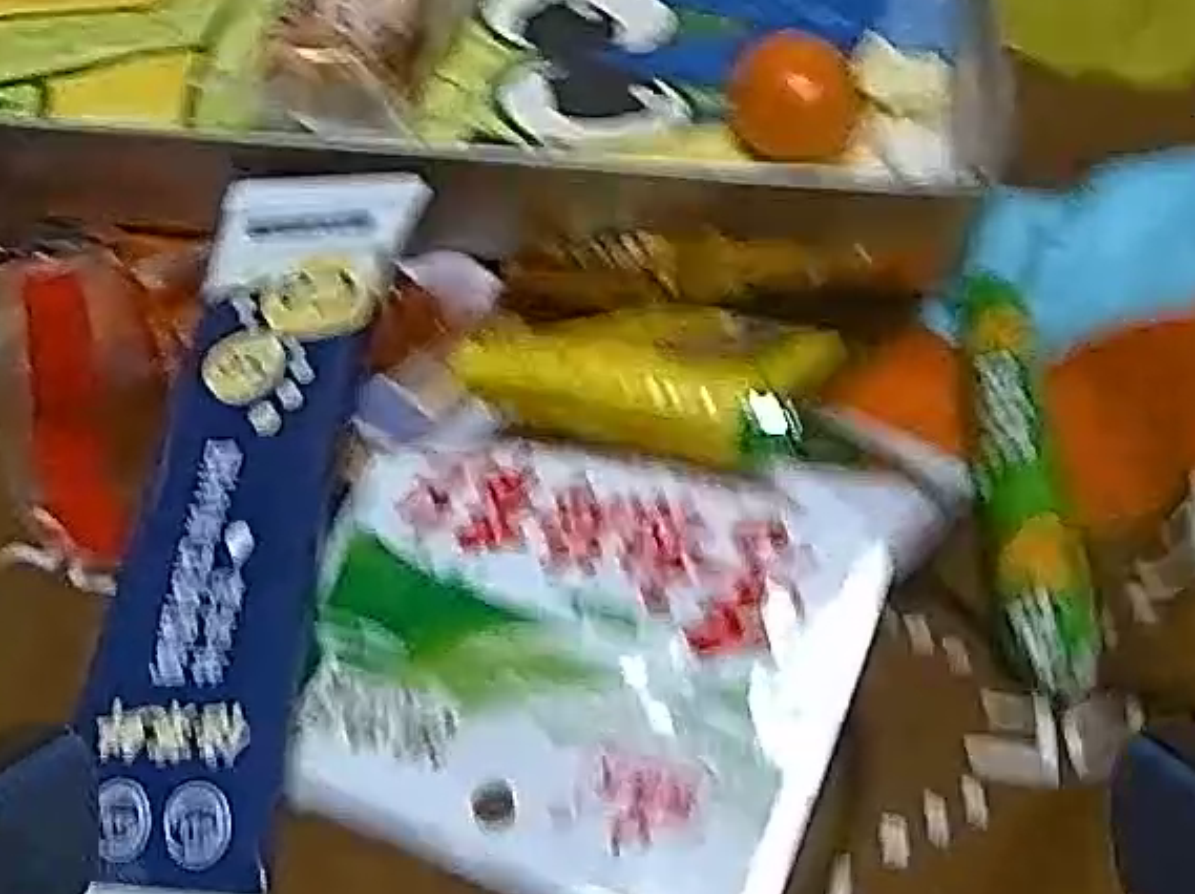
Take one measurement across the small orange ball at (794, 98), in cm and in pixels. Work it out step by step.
Physical size ≈ 3.4 cm
Edges: (729, 98), (864, 98)
Apparent size = 864 - 729 = 135 px
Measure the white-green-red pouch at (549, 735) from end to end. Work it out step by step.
Physical size ≈ 7.8 cm
Edges: (487, 890), (660, 465)
Apparent size = √((660 - 487)² + (890 - 465)²) = 459 px
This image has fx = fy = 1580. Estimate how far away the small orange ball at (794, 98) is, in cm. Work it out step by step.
Distance = focal length · physical size / apparent size = 1580 · 3.4 / 135 = 39.8 cm
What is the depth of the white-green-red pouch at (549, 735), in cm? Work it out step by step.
Distance = focal length · physical size / apparent size = 1580 · 7.8 / 459 = 26.8 cm
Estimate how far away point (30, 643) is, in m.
0.274
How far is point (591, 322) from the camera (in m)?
0.349
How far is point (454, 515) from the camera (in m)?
0.277
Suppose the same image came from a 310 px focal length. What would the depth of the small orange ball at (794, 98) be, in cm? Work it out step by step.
Distance = focal length · physical size / apparent size = 310 · 3.4 / 135 = 7.8 cm
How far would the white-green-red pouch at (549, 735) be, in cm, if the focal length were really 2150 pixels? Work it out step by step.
Distance = focal length · physical size / apparent size = 2150 · 7.8 / 459 = 36.5 cm
